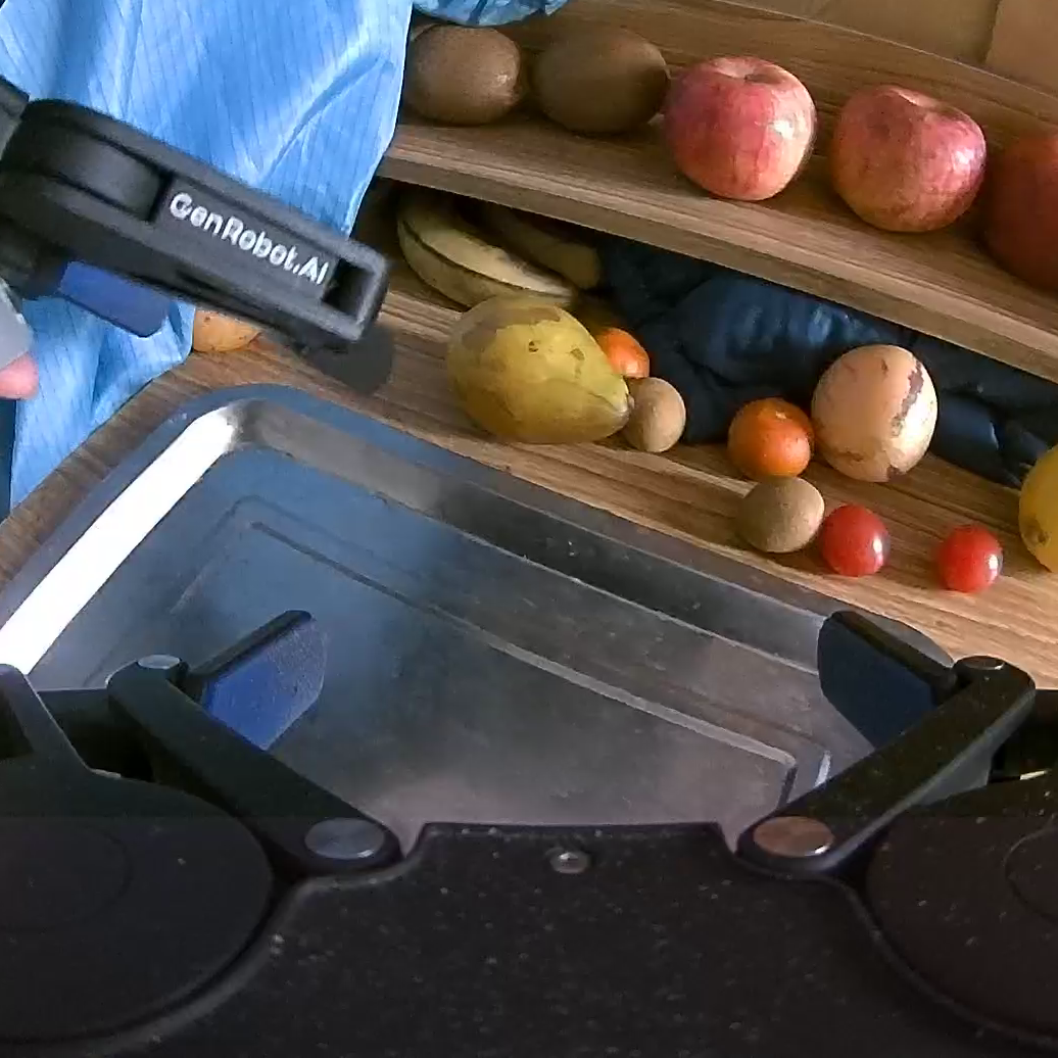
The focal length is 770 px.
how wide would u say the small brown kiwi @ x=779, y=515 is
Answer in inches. 1.2
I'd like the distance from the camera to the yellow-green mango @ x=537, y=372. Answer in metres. 0.263
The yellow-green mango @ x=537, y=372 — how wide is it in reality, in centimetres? 6.1
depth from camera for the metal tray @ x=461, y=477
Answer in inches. 10.3
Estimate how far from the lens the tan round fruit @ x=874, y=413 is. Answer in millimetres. 263
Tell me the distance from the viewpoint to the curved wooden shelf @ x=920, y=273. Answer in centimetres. 28.1
